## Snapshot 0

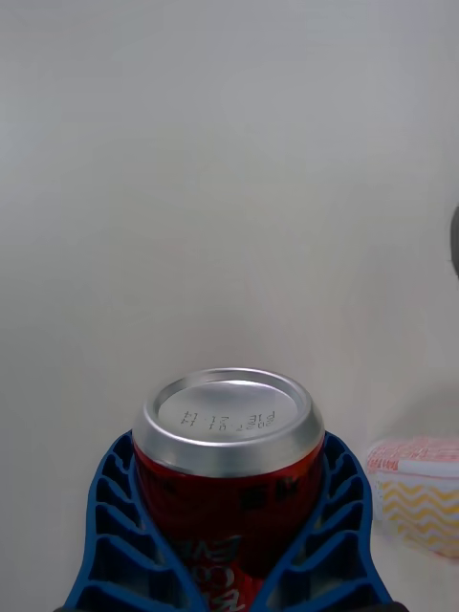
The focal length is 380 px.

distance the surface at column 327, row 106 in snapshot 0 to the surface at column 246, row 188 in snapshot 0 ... 12.1 centimetres
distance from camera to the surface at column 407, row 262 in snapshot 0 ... 26.9 centimetres
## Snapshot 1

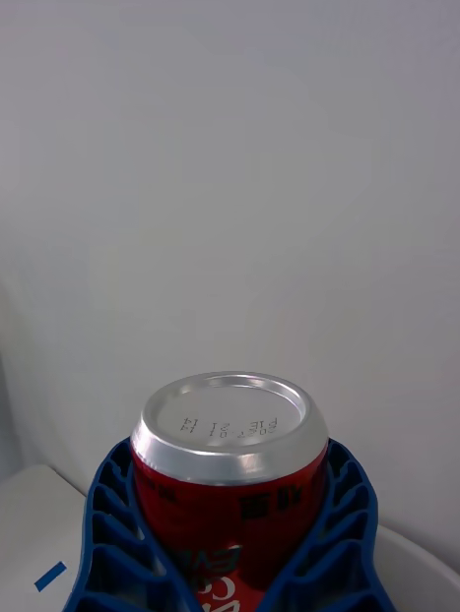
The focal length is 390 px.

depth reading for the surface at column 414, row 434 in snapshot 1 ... 18.4 centimetres
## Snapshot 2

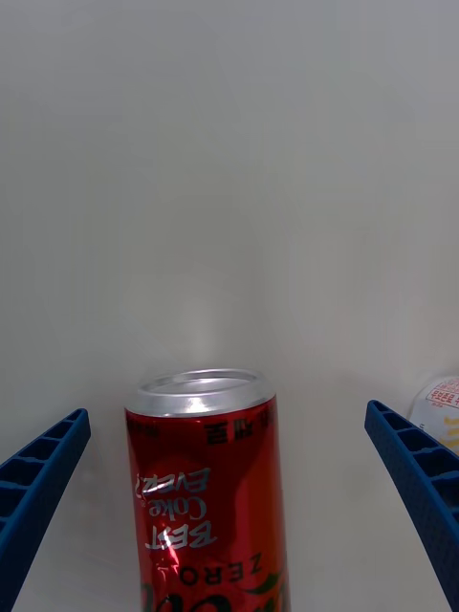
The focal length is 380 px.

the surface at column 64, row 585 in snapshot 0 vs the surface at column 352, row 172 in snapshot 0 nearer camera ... The surface at column 64, row 585 in snapshot 0
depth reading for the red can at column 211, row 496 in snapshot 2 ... 10.7 centimetres
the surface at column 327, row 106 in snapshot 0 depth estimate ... 31.2 centimetres
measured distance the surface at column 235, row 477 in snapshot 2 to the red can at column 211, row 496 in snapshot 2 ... 0.9 centimetres
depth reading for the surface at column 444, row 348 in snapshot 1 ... 16.2 centimetres
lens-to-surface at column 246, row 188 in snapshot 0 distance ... 26.2 centimetres
